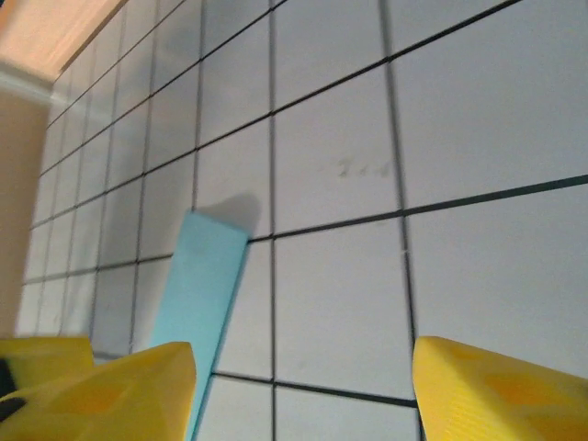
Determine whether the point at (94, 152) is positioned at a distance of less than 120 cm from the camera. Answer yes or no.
yes

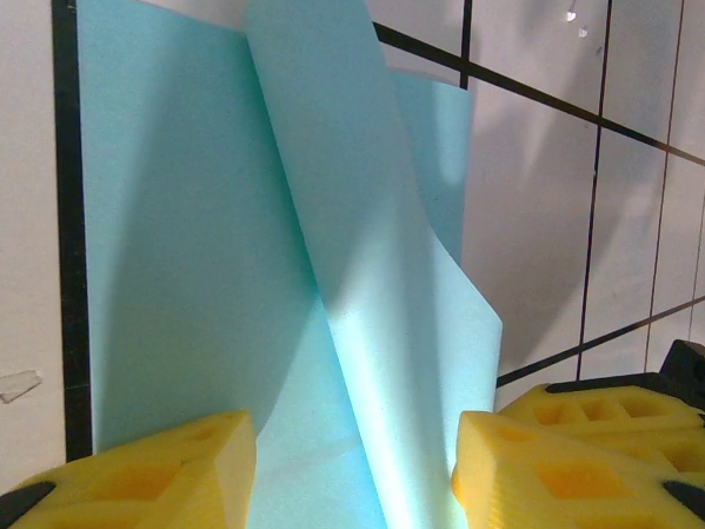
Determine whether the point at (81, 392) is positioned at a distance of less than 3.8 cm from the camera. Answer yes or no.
no

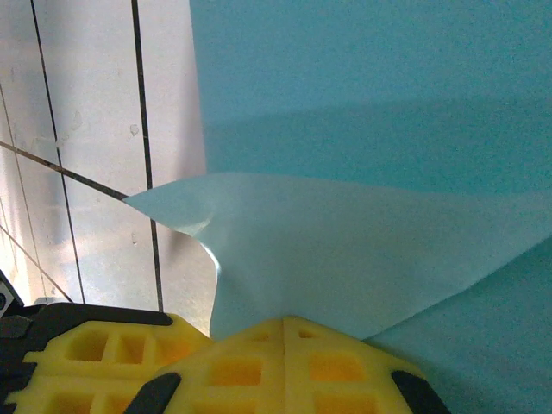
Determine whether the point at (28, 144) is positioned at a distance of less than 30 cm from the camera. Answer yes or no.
yes

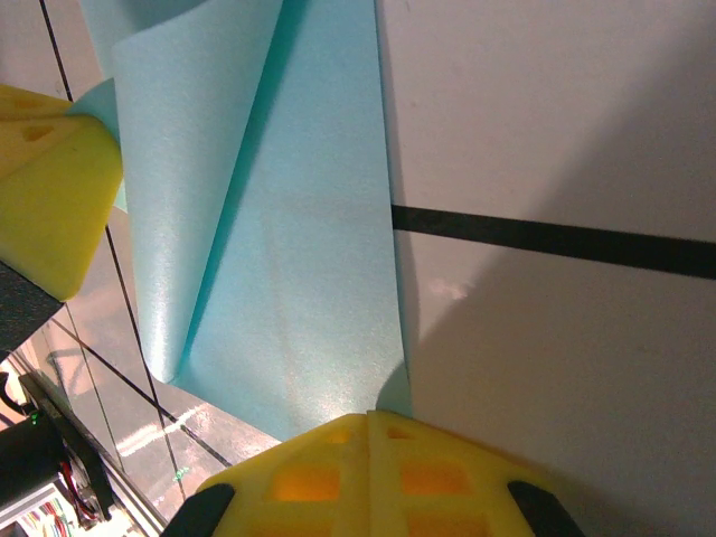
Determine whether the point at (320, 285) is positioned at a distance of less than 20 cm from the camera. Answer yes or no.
yes

